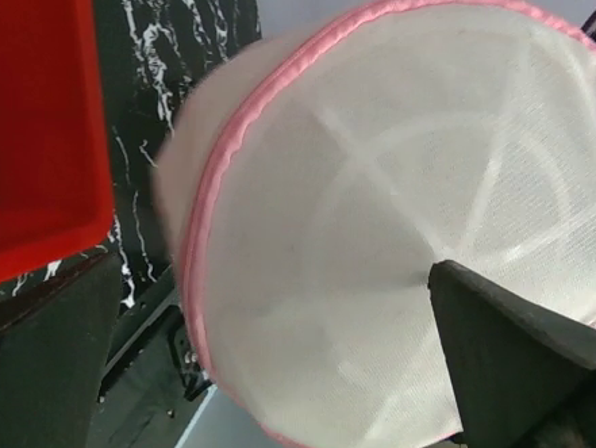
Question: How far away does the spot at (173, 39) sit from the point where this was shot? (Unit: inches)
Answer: 19.6 inches

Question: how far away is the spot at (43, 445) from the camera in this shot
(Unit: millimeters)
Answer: 101 millimeters

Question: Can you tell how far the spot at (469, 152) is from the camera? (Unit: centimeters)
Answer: 15.4 centimeters

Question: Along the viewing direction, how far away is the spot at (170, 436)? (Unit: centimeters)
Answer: 50.9 centimeters

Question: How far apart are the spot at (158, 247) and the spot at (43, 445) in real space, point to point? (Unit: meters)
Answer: 0.395 meters

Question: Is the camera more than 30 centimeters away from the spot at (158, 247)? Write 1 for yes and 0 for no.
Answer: 1

